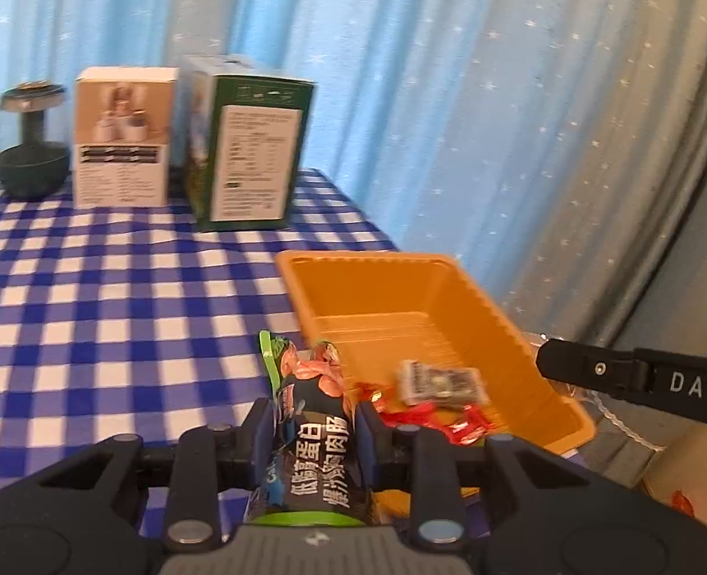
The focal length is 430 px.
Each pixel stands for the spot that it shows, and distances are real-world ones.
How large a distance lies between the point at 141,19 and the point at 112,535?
922mm

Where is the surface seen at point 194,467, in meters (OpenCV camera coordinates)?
(-0.031, 0.036, 0.076)

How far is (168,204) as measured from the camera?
565mm

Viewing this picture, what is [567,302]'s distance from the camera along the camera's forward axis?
3.821 ft

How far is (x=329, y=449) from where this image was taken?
129mm

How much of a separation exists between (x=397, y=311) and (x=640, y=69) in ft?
3.25

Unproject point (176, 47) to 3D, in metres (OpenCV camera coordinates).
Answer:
(-0.290, -0.412, 0.600)

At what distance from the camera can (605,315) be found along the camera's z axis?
115.3 cm

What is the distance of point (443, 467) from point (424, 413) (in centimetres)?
27.7

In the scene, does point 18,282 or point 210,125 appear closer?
point 18,282

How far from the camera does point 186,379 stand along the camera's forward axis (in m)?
0.33

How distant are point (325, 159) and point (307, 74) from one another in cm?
18.6

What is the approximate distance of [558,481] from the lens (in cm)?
7.6

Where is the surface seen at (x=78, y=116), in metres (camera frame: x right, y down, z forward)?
(-0.348, -0.226, 0.437)

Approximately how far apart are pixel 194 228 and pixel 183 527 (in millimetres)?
516

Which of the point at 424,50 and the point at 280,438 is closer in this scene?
the point at 280,438

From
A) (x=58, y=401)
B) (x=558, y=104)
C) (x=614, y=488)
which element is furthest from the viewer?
(x=558, y=104)

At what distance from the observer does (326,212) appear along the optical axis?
661 mm

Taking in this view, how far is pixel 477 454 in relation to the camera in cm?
9.4

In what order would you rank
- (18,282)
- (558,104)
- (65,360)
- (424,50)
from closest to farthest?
(65,360) → (18,282) → (424,50) → (558,104)

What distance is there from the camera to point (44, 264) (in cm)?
38.5

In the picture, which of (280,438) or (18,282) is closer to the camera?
(280,438)

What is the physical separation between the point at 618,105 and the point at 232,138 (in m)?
0.99
